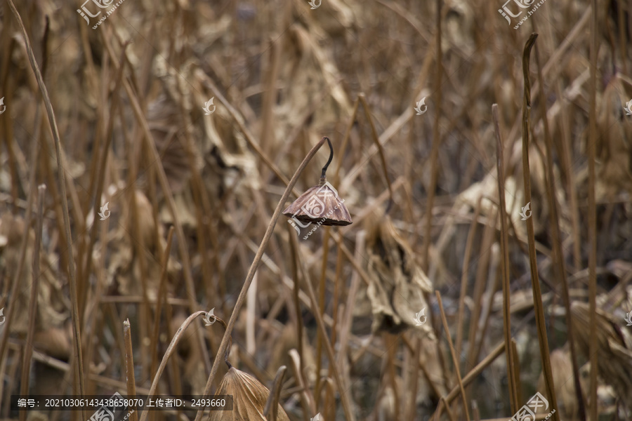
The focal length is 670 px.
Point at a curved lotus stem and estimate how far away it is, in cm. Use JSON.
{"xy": [328, 161], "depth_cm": 71.1}
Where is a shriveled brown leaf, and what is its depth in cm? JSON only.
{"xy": [393, 279], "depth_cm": 99.1}
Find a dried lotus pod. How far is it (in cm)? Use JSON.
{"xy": [319, 204], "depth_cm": 70.8}
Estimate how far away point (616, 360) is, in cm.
102.5
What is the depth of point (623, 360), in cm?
101.6
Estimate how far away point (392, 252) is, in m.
1.013
